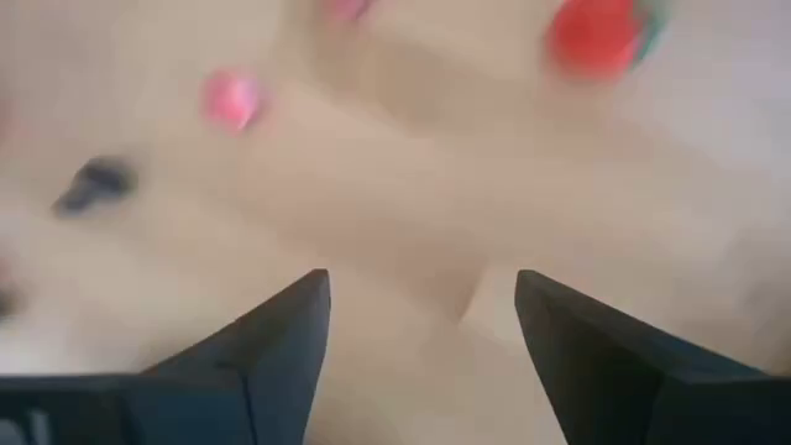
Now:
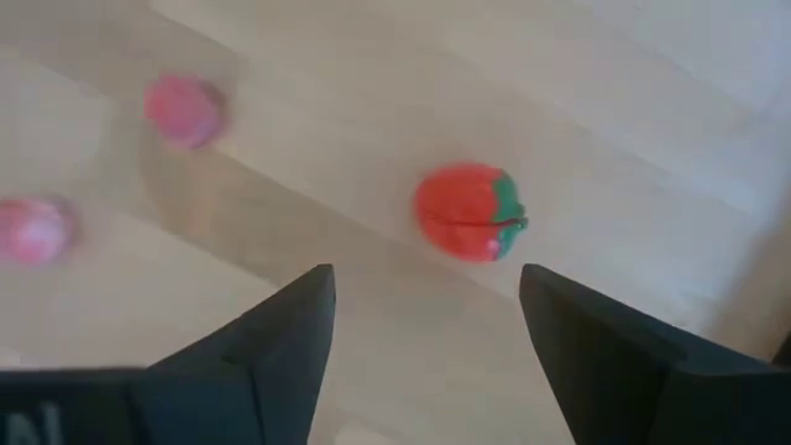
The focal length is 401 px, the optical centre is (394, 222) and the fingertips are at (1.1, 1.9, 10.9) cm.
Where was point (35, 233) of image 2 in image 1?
[238, 99]
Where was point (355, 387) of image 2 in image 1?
[495, 231]
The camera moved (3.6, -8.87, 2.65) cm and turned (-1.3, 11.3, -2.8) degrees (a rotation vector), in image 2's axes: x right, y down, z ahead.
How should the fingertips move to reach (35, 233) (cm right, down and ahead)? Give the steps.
Same point in image 1: (238, 99)
Lens distortion: small
Without the rotation = (238, 99) rotated by (1.3, -11.3, 2.8) degrees = (144, 65)
Shift in y = 65 - 233 = -168 px
Pixels from centre = 65 - 222 = -157 px
Depth = (focal length · move down - pixels from centre · move ahead) / shift = (401 · (-8.87) - (-157) · 2.65) / (-168) = (-3556.87 - (-416.05)) / (-168) = -3140.82 / (-168) = 18.7 cm
Right of the camera ≈ -17.0 cm
Down from the camera ≈ 0.5 cm
Offset = (right, down, depth) - fingertips = (-17.0, 0.5, 18.7) - (1.1, 1.9, 10.9) = (-18.1, -1.4, 7.8) cm
Would closing now pinch that exact spot? no
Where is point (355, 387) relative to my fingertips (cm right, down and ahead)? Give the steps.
Same point in image 1: (495, 231)
Lens distortion: small
Without the rotation = (495, 231) rotated by (1.3, -11.3, 2.8) degrees = (414, 225)
Shift in y = 225 - 387 = -162 px
Pixels from centre = 225 - 222 = 3 px
Depth = (focal length · move down - pixels from centre · move ahead) / shift = (401 · (-8.87) - 3 · 2.65) / (-162) = (-3556.87 - 7.95) / (-162) = -3564.82 / (-162) = 22.0 cm
Right of the camera = (x - centre x) · depth / focal length = (355 - 394) · 22.0 / 401 = -2.1 cm
Down from the camera = (y - centre y) · depth / focal length = (387 - 222) · 22.0 / 401 = 9.1 cm
Offset = (right, down, depth) - fingertips = (-2.1, 9.1, 22.0) - (1.1, 1.9, 10.9) = (-3.2, 7.2, 11.1) cm
Would closing now pinch that exact spot? no
